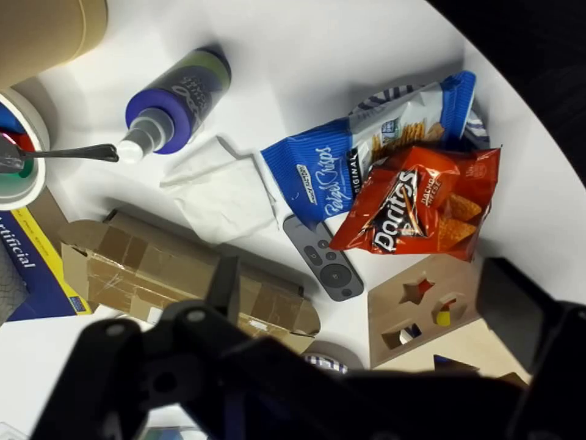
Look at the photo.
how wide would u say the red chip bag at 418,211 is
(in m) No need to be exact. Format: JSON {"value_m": 0.12}
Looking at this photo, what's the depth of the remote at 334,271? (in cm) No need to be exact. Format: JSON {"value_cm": 55}
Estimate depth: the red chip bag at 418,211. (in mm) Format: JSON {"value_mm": 410}
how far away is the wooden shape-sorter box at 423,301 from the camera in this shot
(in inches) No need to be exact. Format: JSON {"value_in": 19}
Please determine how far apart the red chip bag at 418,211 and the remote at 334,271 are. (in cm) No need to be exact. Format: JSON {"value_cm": 17}
